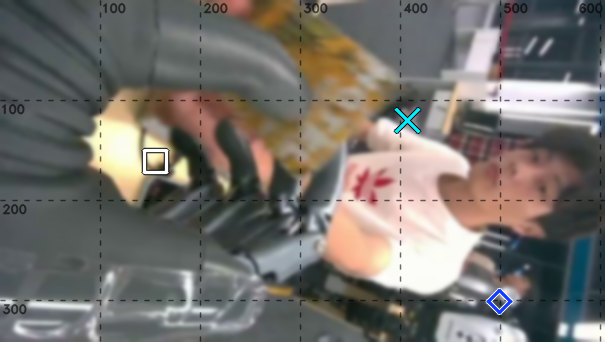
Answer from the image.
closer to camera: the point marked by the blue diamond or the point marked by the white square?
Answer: The point marked by the white square.
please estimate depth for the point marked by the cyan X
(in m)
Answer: Approx. 2.107 m.
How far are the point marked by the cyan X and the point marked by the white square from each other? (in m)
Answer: Approx. 1.927 m.
